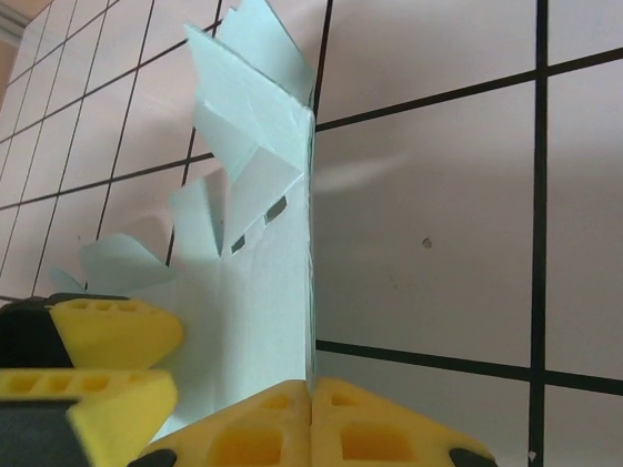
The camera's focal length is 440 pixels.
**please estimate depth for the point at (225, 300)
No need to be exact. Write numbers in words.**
Two hundred eighteen millimetres.

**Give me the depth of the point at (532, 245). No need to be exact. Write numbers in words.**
One hundred thirty-nine millimetres.

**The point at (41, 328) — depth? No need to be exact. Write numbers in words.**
Two hundred two millimetres.

